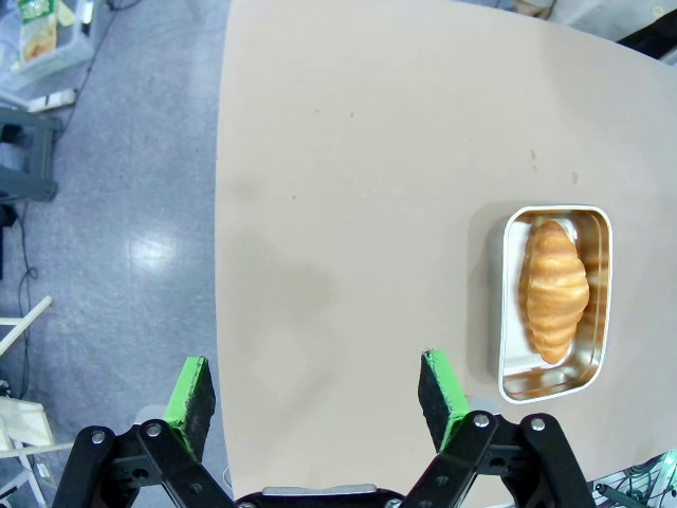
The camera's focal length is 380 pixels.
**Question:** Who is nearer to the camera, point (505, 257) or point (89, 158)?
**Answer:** point (505, 257)

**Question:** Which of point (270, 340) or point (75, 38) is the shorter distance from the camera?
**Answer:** point (270, 340)

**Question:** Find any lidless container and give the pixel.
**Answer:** (497, 319)

